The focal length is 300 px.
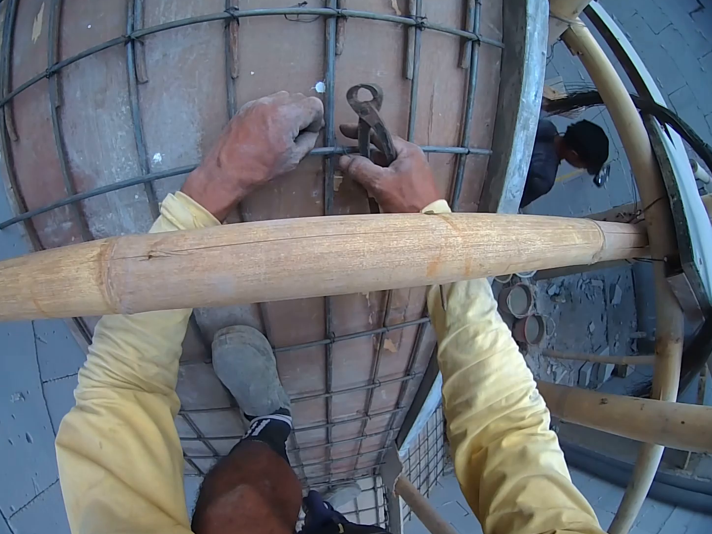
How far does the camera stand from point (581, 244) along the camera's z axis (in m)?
0.239

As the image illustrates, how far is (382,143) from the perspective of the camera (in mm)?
286

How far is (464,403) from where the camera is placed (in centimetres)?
27.3

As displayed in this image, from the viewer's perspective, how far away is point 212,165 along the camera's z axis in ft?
0.773

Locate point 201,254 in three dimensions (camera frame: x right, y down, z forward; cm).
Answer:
(-8.2, -0.7, 14.5)

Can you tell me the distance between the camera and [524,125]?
12.89 inches

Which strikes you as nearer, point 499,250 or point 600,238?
point 499,250

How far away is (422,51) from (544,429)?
1.482 ft

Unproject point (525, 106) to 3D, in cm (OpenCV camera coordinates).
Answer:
(22.6, -21.0, 31.1)

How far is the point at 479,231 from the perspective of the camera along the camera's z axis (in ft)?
0.657

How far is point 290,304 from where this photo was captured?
1.554ft

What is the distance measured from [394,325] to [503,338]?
289 mm

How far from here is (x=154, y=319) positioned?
0.210 m

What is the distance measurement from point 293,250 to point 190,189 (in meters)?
0.147

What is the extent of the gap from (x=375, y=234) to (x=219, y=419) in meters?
0.631

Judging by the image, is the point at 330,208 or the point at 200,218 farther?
the point at 330,208

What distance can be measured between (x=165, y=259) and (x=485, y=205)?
1.427 feet

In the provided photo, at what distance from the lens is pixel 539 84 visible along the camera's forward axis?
0.956 feet

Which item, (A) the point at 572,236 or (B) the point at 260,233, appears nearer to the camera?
(B) the point at 260,233

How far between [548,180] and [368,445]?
1236 mm

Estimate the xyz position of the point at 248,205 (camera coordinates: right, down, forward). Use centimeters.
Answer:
(-13.2, -7.7, 35.0)

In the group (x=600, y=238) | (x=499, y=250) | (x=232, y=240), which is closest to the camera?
(x=232, y=240)

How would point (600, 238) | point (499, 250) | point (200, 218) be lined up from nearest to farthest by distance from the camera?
point (499, 250) < point (200, 218) < point (600, 238)
